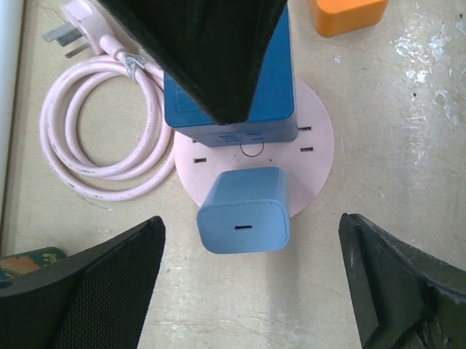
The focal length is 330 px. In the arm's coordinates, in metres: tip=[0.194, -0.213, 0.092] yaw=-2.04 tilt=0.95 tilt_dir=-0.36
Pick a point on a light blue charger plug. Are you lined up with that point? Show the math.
Light blue charger plug: at (244, 225)
Where the gripper would land, going straight down: (257, 220)
Offset right in the image ≈ -0.006 m
Offset up in the image ≈ -0.002 m
Image right, in the arm's axes = (cos(yaw), sin(yaw)) = (cos(-2.04), sin(-2.04)) = (-0.452, -0.892)
Image up, in the arm's axes = (-sin(yaw), cos(yaw)) = (0.892, -0.452)
Move = offset right × image right + offset up × image up = -0.006 × (-0.452, -0.892) + (-0.002) × (0.892, -0.452) = (0.001, 0.006) m
Target = tip + move = (0.194, -0.213) + (0.001, 0.006) = (0.195, -0.207) m
Length of the move = √(0.001² + 0.006²) = 0.006 m
Lined up (within 0.02 m)? 0.006 < 0.02, so yes
